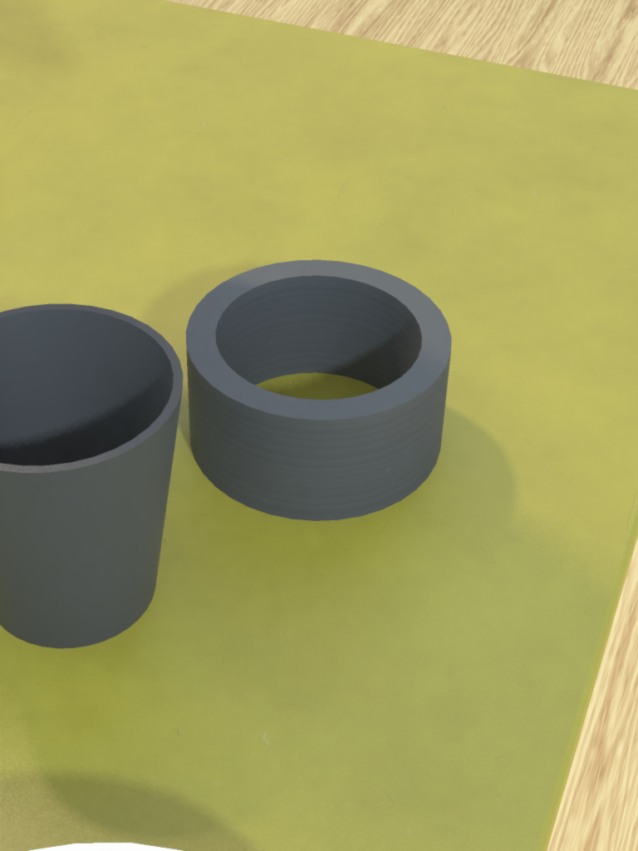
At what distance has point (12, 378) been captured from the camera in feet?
1.584

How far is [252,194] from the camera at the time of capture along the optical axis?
0.701 metres

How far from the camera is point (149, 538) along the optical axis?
0.466 m

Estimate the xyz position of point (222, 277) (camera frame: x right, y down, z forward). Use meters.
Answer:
(-0.043, -0.066, 0.648)

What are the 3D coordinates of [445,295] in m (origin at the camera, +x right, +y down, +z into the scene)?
(0.056, -0.057, 0.642)

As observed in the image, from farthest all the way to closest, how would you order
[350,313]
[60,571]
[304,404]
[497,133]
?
[497,133] → [350,313] → [304,404] → [60,571]

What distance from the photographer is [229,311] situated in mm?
552

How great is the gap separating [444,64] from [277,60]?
0.092m

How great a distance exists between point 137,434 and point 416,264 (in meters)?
0.213

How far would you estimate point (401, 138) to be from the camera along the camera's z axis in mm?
746

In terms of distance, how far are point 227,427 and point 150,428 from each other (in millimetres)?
89

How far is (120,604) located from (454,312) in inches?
8.92

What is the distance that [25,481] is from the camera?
0.417 m

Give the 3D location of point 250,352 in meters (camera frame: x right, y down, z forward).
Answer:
(-0.027, -0.029, 0.577)

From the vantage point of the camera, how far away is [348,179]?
714 millimetres

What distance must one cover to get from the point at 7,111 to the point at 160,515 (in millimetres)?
363

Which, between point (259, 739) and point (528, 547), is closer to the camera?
point (259, 739)

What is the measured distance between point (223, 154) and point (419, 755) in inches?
14.64

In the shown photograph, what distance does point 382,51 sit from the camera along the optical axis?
32.32 inches

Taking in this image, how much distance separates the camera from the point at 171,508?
1.753ft

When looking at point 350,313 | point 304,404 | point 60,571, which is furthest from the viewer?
point 350,313

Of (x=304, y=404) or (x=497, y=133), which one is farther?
(x=497, y=133)

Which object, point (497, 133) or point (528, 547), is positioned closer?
point (528, 547)
